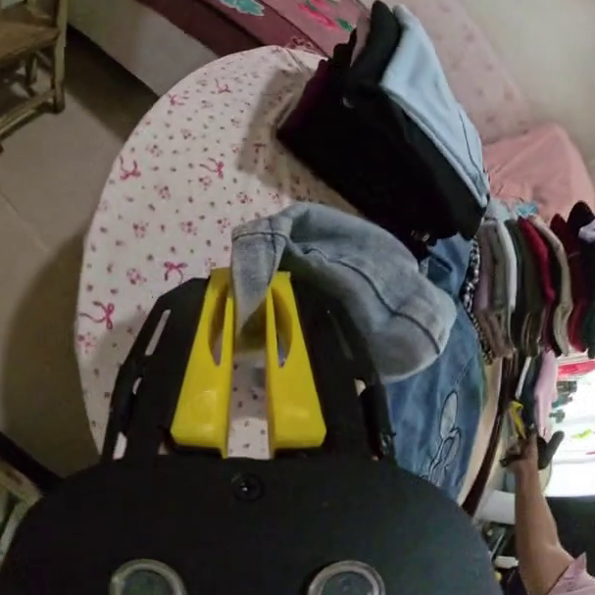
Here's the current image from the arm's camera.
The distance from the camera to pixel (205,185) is 306 mm.
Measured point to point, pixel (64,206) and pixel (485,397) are 1659 mm apart.
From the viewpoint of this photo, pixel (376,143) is 344 mm away.
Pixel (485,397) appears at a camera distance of 701 mm.
